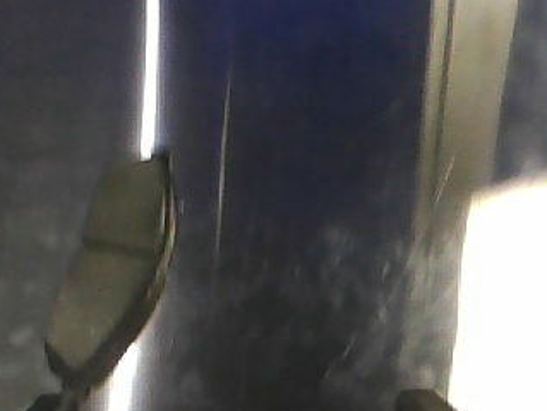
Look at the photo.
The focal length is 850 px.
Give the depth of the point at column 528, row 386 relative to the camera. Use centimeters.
Somewhere near 31.4 centimeters.

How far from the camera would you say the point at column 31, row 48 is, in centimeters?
About 42.3 centimeters from the camera.

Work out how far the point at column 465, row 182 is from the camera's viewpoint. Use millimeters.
Roughly 360 millimeters.

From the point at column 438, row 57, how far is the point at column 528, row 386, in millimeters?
Around 158 millimeters, point to point.

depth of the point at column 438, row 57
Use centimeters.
The point at column 438, row 57 sits about 39.6 centimeters away.

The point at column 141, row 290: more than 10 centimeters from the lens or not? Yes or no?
Yes

